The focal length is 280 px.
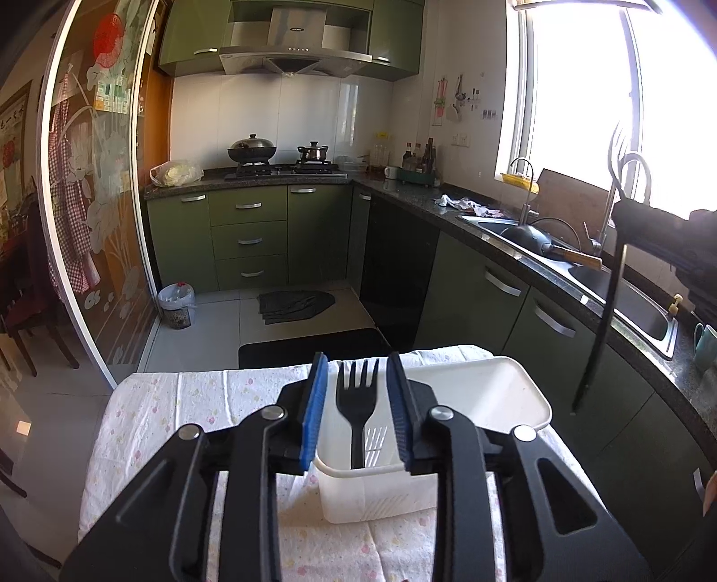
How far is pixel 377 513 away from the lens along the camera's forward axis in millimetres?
173

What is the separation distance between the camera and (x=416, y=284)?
3.601ft

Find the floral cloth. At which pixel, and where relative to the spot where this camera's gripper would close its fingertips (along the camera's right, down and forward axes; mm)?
[179,403], offset (-223, 104, 148)

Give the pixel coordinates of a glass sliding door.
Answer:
(99, 202)

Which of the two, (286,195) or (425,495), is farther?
(286,195)

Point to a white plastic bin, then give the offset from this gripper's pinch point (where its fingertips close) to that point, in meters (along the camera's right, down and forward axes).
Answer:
(493,394), offset (0.101, 0.039, 0.044)

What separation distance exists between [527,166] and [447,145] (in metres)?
0.556

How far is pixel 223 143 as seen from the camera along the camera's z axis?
165.0 centimetres

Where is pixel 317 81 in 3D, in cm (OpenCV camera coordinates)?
(-29.6, -162.3, 163.1)

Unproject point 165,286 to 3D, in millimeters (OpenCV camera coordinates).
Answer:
(-1256, -52, 1508)

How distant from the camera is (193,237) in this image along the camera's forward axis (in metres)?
1.436

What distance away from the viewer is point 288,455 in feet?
0.205

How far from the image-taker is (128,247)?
1066 millimetres

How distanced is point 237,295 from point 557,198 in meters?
1.927

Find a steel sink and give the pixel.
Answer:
(628, 296)

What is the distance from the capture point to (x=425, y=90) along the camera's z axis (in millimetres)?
1521

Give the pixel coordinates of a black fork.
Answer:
(357,403)

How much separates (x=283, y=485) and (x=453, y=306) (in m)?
0.787

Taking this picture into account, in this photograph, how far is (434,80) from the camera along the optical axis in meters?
1.423

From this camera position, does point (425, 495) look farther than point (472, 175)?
No

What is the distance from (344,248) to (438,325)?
3.402ft

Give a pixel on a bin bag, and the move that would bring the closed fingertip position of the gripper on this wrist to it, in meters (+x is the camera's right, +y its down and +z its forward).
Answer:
[177,305], offset (-1.039, 0.029, 1.237)

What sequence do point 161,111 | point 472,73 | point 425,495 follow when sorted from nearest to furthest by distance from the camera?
point 425,495 → point 472,73 → point 161,111
